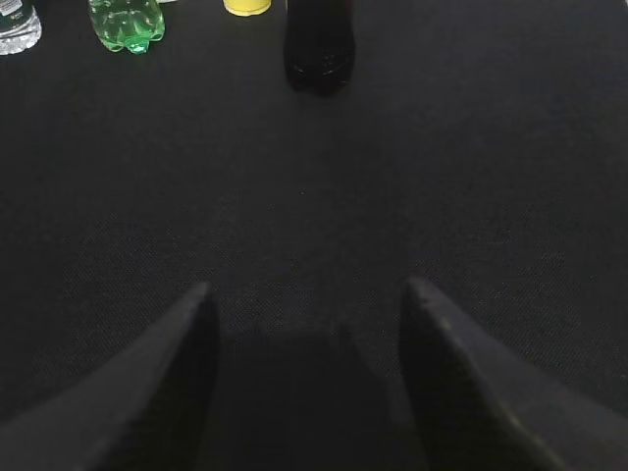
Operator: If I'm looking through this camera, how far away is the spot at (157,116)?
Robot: It's roughly 38.5 cm from the lens.
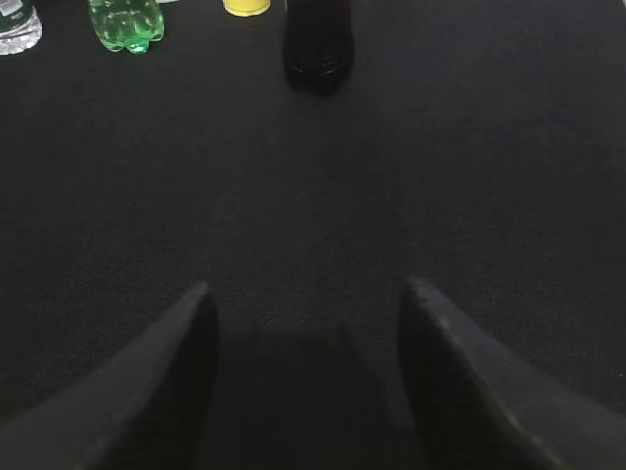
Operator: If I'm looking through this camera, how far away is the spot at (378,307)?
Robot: It's roughly 29.3 cm from the lens.
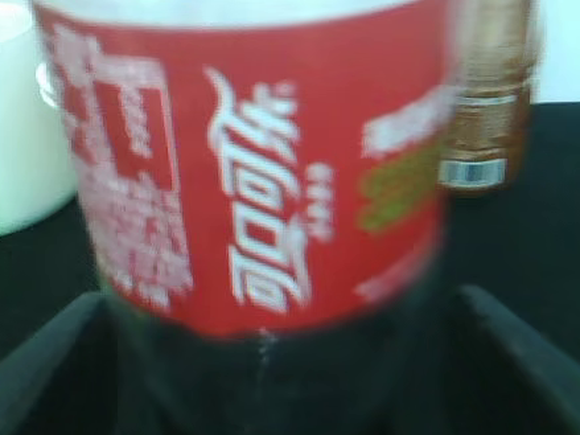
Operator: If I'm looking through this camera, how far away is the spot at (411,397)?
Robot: It's roughly 21.0 cm from the lens.
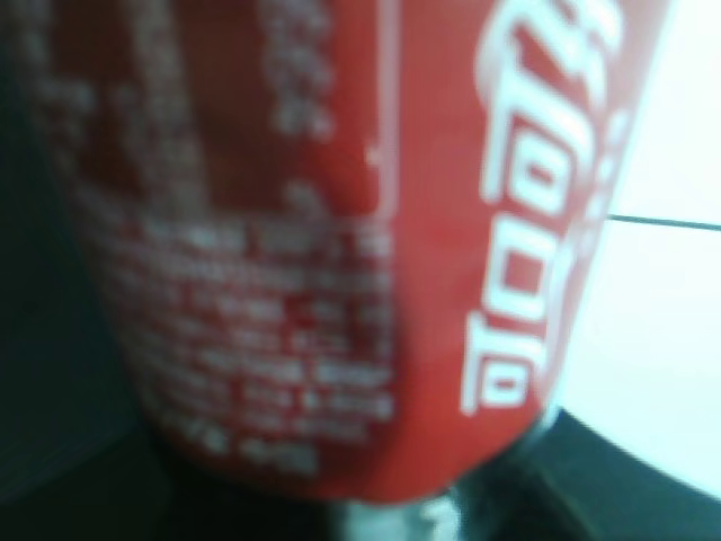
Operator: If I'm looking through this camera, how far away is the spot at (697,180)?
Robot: It's roughly 30.6 cm from the lens.
